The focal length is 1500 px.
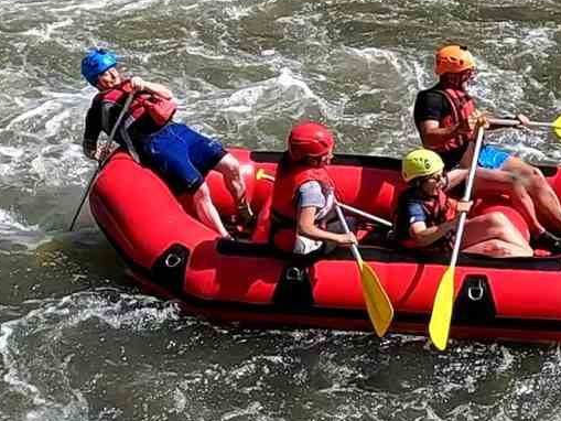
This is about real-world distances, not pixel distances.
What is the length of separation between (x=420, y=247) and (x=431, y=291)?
29 cm

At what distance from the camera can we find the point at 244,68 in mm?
8223

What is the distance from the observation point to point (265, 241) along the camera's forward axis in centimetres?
611

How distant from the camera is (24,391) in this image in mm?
5650

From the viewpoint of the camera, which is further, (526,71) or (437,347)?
(526,71)

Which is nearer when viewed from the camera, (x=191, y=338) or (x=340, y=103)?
(x=191, y=338)

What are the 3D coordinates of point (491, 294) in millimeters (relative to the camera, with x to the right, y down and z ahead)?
(784, 313, 5570)

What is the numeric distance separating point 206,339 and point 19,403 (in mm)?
758

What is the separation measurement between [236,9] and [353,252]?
357 centimetres

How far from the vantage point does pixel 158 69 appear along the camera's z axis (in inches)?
326

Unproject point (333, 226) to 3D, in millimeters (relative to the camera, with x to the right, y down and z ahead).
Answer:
(207, 61, 5842)

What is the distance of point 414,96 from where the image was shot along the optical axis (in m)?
7.89

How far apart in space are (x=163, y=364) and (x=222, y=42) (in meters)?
3.21

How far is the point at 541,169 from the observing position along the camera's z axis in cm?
636

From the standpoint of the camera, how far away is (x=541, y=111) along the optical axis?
7614 millimetres

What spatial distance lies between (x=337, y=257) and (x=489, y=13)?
3.47 m

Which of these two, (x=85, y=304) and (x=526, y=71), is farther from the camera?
(x=526, y=71)

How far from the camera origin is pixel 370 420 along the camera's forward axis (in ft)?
17.7

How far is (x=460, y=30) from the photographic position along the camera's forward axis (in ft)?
28.2

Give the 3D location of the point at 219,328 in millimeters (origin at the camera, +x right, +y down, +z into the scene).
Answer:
(-236, 463, 5919)

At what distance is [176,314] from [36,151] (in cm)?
182
